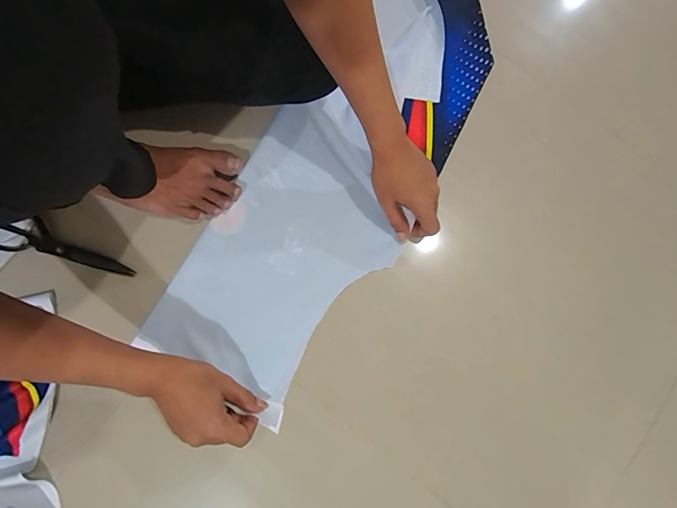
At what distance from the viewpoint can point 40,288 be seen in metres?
0.50

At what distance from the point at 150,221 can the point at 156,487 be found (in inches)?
13.77

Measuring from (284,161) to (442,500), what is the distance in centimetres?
51.3

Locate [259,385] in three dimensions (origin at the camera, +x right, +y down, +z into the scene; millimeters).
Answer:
(-107, 175, 522)

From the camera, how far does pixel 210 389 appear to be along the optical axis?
1.506 ft

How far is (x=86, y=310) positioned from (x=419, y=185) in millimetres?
477

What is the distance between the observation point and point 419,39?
617 mm

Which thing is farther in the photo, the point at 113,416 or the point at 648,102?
the point at 648,102

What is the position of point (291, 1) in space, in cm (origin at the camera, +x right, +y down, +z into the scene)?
(-4.8, -25.4, 37.4)

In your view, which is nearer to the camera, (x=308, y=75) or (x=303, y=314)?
(x=308, y=75)

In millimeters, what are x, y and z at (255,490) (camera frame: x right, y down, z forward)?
(-112, 315, 526)

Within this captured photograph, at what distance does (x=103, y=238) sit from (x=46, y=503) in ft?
1.09

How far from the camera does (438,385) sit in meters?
0.56

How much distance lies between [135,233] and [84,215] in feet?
0.25

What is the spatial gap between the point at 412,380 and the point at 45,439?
0.49m

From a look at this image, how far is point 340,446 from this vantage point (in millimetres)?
546

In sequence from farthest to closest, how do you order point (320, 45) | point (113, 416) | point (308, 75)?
point (113, 416) → point (308, 75) → point (320, 45)

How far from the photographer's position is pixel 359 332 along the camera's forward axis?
570mm

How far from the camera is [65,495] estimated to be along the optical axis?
480 mm

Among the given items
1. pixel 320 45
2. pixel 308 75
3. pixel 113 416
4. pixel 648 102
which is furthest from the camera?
pixel 648 102

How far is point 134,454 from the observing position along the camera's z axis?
50.2 centimetres

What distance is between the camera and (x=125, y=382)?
0.41 m
